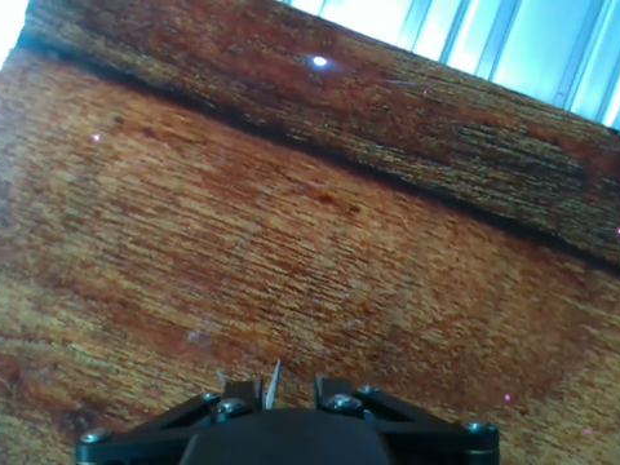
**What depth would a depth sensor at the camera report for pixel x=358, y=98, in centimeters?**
27.5

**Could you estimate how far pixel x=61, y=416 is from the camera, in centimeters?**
27.5

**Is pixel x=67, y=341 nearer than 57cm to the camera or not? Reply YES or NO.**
YES.

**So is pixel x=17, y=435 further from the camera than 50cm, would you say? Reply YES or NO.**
NO.

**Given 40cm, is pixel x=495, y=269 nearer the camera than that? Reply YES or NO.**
YES.

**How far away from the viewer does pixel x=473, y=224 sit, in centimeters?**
27.8

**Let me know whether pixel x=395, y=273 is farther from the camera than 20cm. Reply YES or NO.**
YES.

